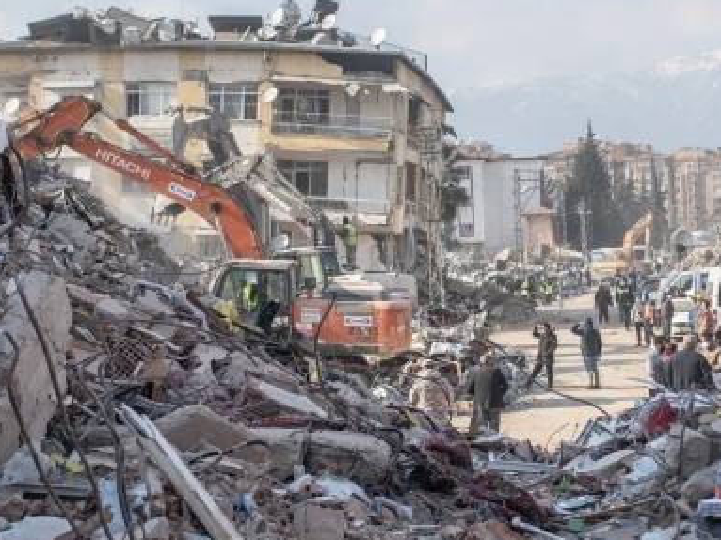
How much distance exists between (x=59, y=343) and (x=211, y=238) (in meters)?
27.6

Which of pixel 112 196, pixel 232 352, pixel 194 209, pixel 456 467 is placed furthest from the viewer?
pixel 112 196

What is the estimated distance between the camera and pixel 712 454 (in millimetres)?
10930

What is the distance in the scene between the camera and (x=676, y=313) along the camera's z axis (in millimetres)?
33266

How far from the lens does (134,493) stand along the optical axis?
7.74 meters

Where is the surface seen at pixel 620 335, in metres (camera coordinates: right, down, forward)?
(7.43, 1.90, 42.58)

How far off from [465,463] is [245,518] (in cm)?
326

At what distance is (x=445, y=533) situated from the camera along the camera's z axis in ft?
30.4

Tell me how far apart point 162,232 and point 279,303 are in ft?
34.6

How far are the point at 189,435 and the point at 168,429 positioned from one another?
0.14 m

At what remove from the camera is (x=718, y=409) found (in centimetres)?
1303

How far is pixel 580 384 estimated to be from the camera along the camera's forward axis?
25929 mm

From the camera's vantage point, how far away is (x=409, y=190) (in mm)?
52350

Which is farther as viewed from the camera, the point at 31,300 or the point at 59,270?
the point at 59,270

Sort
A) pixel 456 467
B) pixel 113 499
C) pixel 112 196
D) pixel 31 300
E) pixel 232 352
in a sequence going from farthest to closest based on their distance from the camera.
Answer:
pixel 112 196 > pixel 232 352 > pixel 456 467 > pixel 31 300 > pixel 113 499

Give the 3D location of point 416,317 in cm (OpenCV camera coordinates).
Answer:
(125, 103, 3298)

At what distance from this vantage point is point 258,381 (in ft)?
39.3

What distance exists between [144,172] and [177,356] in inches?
342

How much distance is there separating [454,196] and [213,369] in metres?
51.6

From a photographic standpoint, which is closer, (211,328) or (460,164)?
(211,328)

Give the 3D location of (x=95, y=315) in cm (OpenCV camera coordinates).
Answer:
(-202, 35, 1194)

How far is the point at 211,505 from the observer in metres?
7.89
